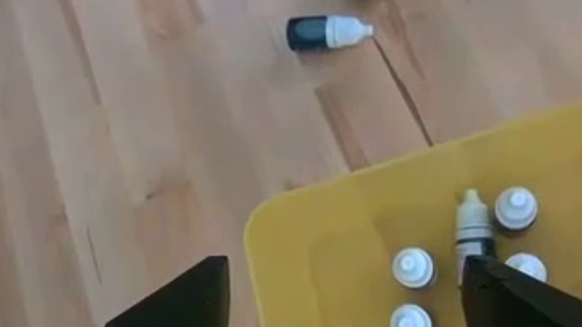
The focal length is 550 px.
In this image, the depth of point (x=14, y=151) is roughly 386 mm.
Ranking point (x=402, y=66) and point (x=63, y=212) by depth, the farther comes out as point (x=63, y=212).
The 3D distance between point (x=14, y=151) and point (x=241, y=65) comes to 174 mm.
